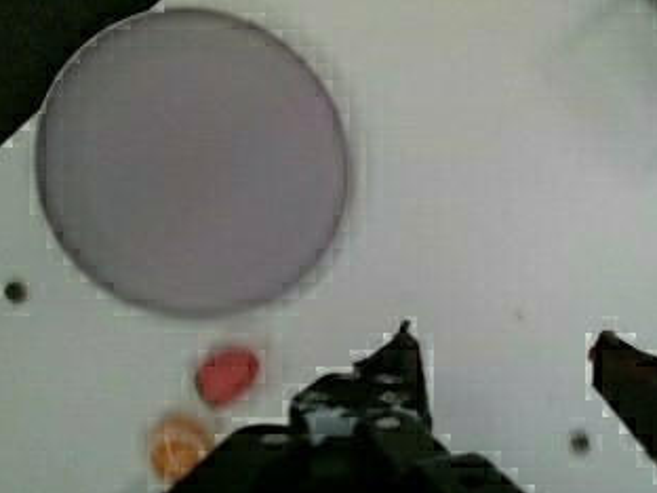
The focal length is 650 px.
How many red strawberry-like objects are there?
Just one
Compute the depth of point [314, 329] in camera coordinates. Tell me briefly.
Looks like 538 mm.
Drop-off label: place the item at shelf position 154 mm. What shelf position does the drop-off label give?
The label gives a shelf position of 154 mm.
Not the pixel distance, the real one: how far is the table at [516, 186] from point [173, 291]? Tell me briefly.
approx 290 mm
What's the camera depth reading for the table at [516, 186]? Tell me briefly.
It's about 520 mm away.
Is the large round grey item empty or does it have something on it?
Empty
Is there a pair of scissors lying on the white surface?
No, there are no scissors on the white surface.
